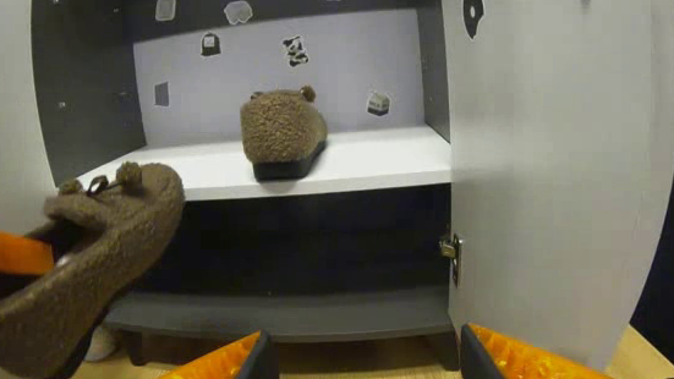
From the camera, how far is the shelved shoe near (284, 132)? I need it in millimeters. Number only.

383

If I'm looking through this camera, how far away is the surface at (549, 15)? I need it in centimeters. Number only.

14.4

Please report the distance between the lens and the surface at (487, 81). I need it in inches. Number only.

9.6

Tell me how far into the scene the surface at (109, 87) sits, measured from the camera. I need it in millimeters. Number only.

559

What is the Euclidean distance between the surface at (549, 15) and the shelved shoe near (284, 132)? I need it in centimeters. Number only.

28.4

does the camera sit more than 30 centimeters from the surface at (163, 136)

Yes

